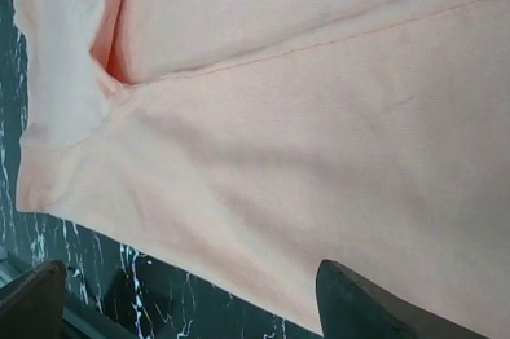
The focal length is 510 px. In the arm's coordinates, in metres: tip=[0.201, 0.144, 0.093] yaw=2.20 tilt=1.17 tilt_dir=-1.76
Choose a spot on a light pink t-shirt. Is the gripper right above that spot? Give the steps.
Light pink t-shirt: pixel (284, 80)
Spot straight below the gripper: (372, 238)
Offset right in the image ≈ -0.047 m
Offset up in the image ≈ 0.063 m
Image right, in the arm's axes = (cos(yaw), sin(yaw)) = (cos(2.20), sin(2.20)) = (-0.589, 0.808)
Image up, in the arm's axes = (-sin(yaw), cos(yaw)) = (-0.808, -0.589)
Move = offset right × image right + offset up × image up = -0.047 × (-0.589, 0.808) + 0.063 × (-0.808, -0.589) = (-0.023, -0.075) m
New position = tip + move = (0.201, 0.144) + (-0.023, -0.075) = (0.178, 0.069) m
Length of the move = √((-0.023)² + (-0.075)²) = 0.078 m
Lined up (within 0.02 m)? 0.078 ≥ 0.02, so no
